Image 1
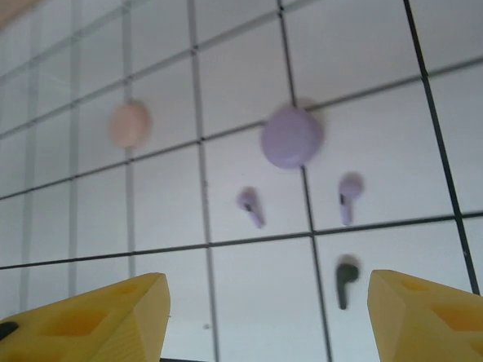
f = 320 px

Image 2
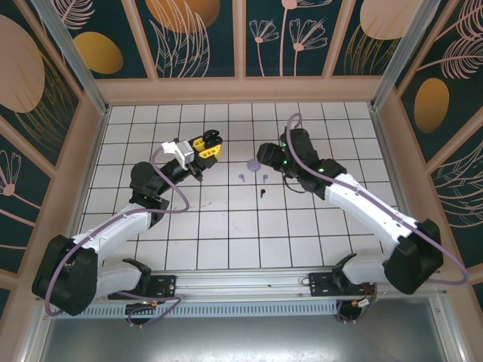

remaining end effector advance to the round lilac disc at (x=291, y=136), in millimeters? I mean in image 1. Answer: 166 mm.
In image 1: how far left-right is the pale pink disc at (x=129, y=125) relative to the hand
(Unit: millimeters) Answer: 144 mm to the left.
